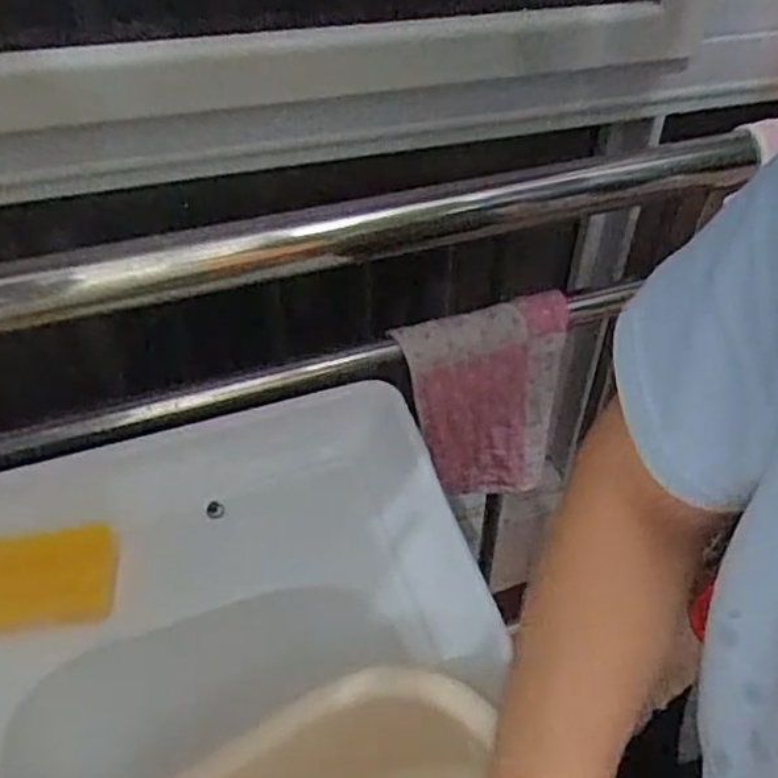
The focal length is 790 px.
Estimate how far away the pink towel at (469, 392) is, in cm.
85.1
